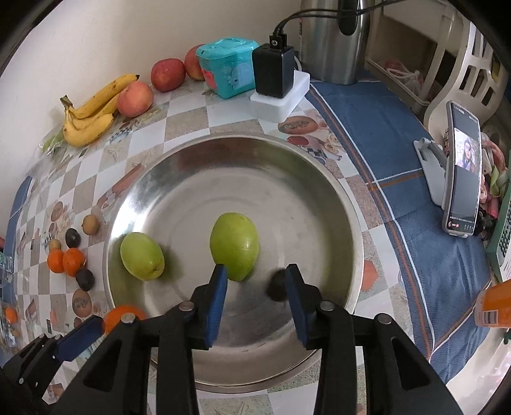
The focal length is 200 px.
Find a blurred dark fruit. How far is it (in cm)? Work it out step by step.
Position in the image: (277, 285)
Endpoints: (275, 271), (276, 302)
Size in the image = sqrt((276 - 275)^2 + (302 - 271)^2) = 31 px
True size ≈ 2.6 cm
Depth = focal length * true size / size in the image = 200 * 2.6 / 31 = 16.8 cm
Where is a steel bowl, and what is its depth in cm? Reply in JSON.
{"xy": [243, 159], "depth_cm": 19.5}
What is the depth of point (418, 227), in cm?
16.2
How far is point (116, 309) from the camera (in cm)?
12.0
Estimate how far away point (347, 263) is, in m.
0.135
